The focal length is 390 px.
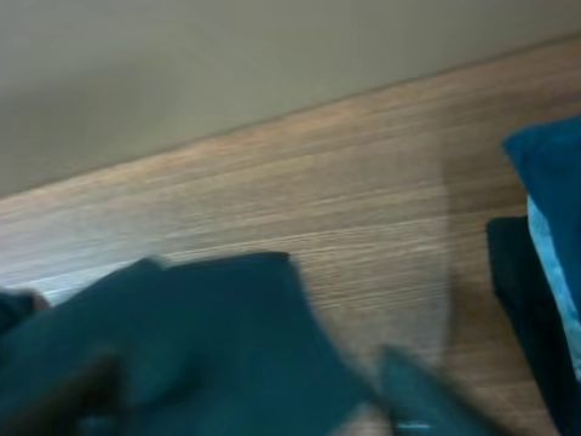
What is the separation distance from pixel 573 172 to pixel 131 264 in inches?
12.52

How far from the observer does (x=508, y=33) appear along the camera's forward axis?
322 millimetres

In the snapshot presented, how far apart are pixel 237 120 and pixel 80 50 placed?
14.2 cm

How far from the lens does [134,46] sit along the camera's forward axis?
0.810ft

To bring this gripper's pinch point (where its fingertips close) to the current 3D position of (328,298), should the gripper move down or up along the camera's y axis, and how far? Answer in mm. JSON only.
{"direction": "down", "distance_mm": 26}

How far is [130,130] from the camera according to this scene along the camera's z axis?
0.327m

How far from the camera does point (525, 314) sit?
26.6 cm

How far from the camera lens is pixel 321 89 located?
33.4 cm

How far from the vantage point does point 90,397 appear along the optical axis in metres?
0.081

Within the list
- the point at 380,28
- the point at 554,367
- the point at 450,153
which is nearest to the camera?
the point at 554,367

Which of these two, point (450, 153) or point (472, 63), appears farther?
point (472, 63)

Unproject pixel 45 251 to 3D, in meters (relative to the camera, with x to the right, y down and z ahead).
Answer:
(-0.228, 0.031, 0.346)

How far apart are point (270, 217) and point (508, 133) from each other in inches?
7.90

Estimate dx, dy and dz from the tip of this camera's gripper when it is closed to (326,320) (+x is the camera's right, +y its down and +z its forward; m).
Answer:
(0.034, 0.041, 0.197)

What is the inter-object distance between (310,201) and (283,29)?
13.1 centimetres

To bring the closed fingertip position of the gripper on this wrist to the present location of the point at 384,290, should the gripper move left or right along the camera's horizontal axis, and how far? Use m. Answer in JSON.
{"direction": "right", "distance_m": 0.076}

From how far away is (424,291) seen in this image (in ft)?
0.950

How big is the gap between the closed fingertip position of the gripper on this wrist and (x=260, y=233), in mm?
230

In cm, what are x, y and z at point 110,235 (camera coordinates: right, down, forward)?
(-16.3, 1.6, 34.2)

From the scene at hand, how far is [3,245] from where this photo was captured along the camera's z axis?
35.5 centimetres

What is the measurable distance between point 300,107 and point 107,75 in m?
0.163

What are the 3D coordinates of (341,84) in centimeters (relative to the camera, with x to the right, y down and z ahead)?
(4.3, -11.3, 33.5)

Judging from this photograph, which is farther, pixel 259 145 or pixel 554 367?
pixel 259 145

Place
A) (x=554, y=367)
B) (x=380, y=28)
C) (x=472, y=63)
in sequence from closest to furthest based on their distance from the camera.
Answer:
(x=554, y=367) → (x=380, y=28) → (x=472, y=63)

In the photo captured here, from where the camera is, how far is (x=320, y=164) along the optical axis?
0.338 metres

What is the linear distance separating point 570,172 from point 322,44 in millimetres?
176

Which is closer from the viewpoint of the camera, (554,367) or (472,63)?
(554,367)
